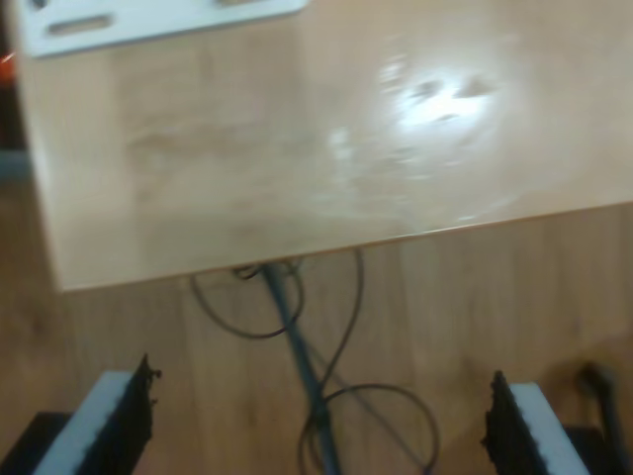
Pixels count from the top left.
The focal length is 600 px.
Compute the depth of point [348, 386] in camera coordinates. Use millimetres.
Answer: 931 millimetres.
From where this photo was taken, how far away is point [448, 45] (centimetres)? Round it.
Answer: 28 centimetres.
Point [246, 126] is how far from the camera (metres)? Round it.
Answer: 0.28 metres.
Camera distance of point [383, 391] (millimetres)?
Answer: 932 millimetres.
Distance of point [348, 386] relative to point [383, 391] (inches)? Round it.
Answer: 2 inches.
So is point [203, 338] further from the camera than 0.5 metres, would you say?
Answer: Yes.
